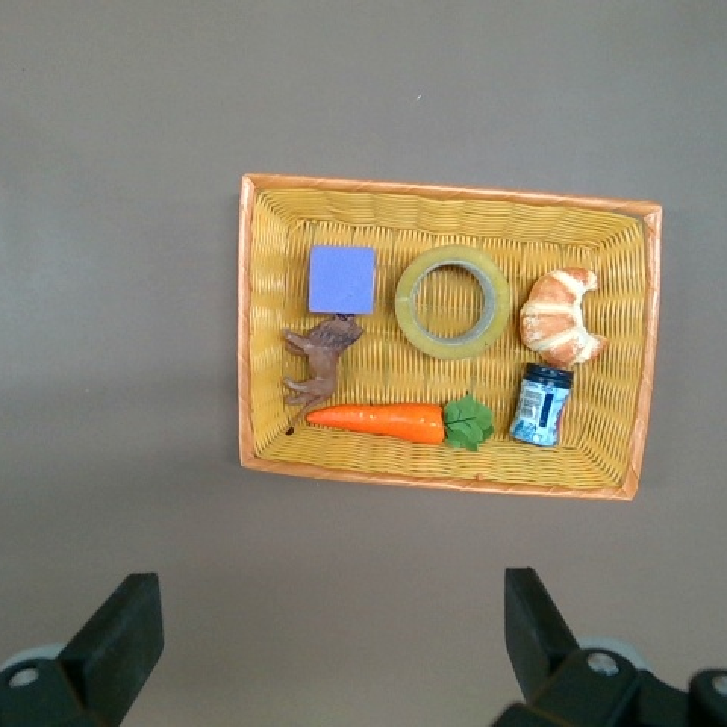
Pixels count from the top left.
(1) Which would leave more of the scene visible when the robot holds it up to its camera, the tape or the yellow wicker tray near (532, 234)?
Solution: the tape
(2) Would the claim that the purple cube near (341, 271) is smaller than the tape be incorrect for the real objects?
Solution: no
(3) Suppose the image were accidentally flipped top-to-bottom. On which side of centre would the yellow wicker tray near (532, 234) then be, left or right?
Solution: right
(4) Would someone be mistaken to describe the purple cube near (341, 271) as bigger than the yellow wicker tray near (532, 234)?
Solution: yes
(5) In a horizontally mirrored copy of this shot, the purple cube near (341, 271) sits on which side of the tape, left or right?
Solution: right
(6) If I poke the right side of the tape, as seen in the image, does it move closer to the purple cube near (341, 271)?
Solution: yes
